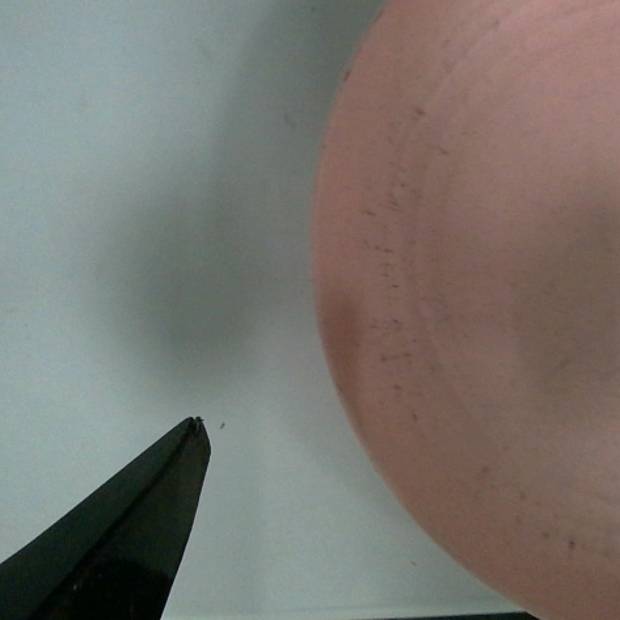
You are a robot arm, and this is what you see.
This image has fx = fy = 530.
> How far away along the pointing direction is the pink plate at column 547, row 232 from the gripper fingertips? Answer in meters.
0.082 m ahead.
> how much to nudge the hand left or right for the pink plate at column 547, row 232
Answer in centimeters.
About 5.2 cm right.
